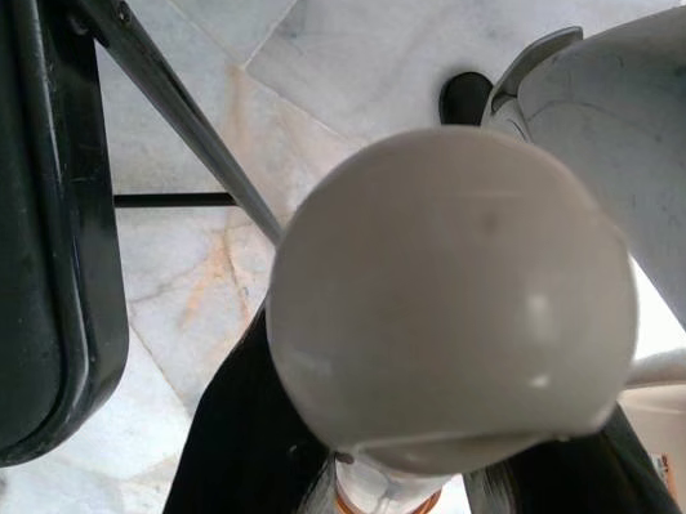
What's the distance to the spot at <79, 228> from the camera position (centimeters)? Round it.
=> 26
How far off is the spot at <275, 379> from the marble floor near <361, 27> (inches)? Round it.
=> 24
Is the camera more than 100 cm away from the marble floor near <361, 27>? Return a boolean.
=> false
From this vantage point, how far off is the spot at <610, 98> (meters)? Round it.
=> 0.17
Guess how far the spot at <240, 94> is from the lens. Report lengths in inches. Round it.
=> 25
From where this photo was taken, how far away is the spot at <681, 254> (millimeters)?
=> 149
